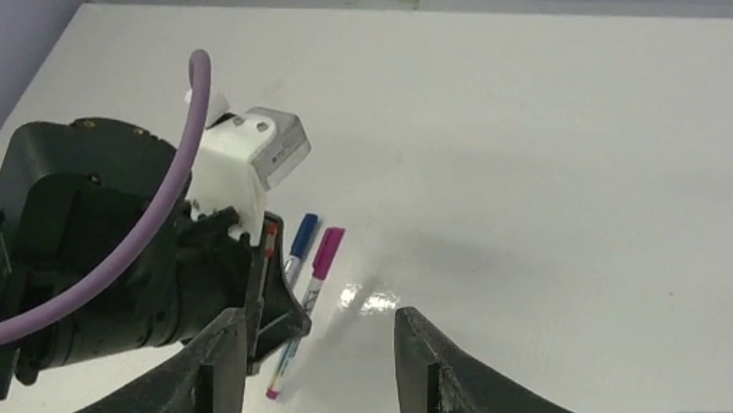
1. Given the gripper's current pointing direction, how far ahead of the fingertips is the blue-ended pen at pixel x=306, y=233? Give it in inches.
approx. 9.6 in
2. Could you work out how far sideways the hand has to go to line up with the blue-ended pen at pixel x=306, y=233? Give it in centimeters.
left 1.4 cm
